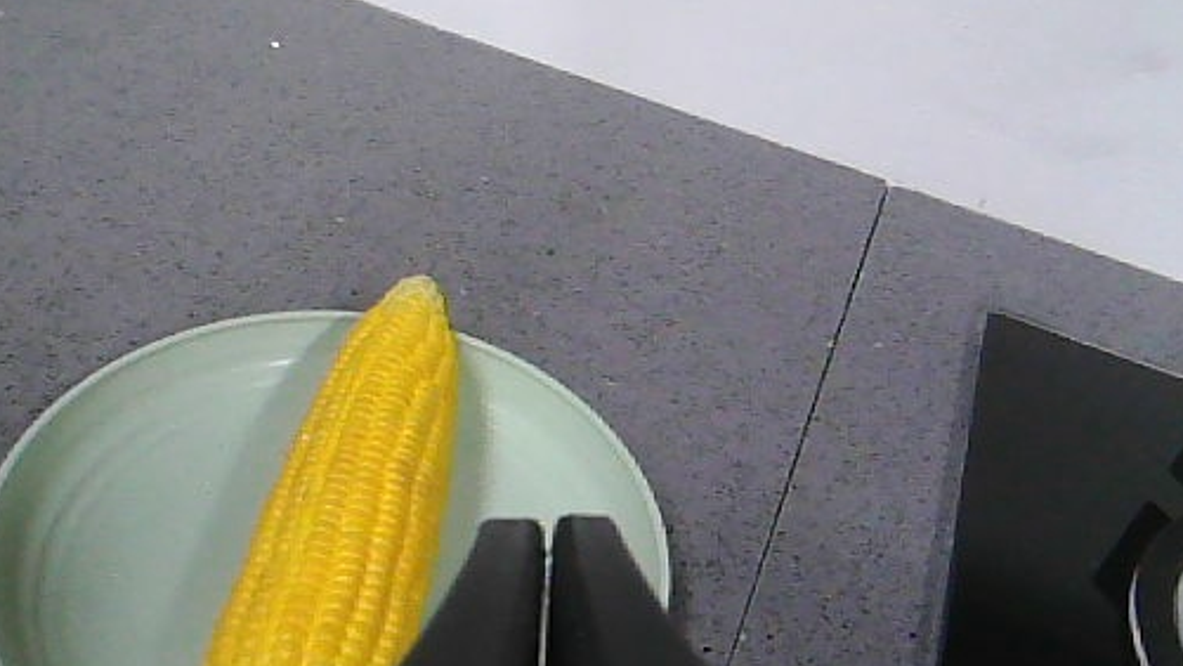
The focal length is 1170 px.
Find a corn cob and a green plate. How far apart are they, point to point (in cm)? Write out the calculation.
Corn cob: pixel (319, 622), depth ≈ 28.6 cm
Green plate: pixel (119, 508), depth ≈ 35.1 cm
Offset in the image plane ≈ 7.5 cm
Depth offset = 35.1 - 28.6 = 6.5 cm
Straight-line distance = √(offset in the image plane² + depth offset²) = √(7.5² + 6.5²) = 9.9 cm
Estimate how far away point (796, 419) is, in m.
0.462
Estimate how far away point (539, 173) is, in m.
0.573
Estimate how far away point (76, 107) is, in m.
0.539
